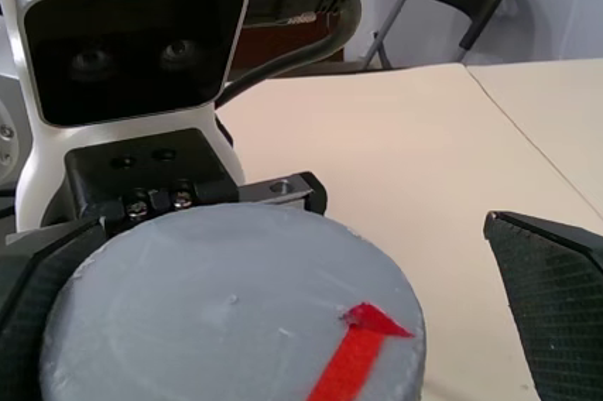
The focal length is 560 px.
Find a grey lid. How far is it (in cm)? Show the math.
Location: (195, 333)
Edge pixels: (41, 367), (422, 367)
Apparent size = 422 - 41 = 381 px
True size ≈ 4.5 cm
Distance = focal length · true size / apparent size = 560 · 4.5 / 381 = 6.6 cm
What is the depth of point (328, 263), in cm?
7.6
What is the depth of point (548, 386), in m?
0.080
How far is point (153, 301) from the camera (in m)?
0.072
